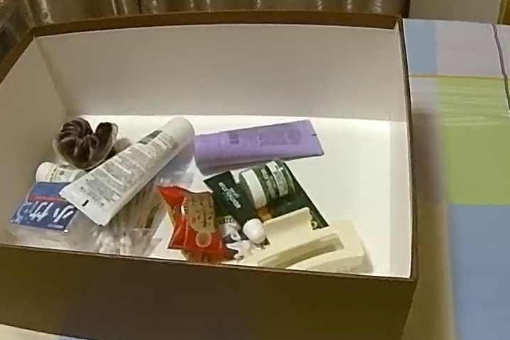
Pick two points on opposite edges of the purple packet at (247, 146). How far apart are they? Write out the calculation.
Real span ~ 11.0 cm
Opposite edges: (195, 155), (316, 135)
Span in the image = sqrt((316 - 195)**2 + (155 - 135)**2) = 123 px
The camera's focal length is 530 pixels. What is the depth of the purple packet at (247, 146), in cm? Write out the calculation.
Distance from the camera = focal length * real span / span in the image = 530 * 11.0 / 123 = 47.4 cm
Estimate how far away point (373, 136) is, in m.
0.47
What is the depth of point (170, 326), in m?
0.32
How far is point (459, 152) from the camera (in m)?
0.46
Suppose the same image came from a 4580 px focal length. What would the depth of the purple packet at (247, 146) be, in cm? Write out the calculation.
Distance from the camera = focal length * real span / span in the image = 4580 * 11.0 / 123 = 409.6 cm
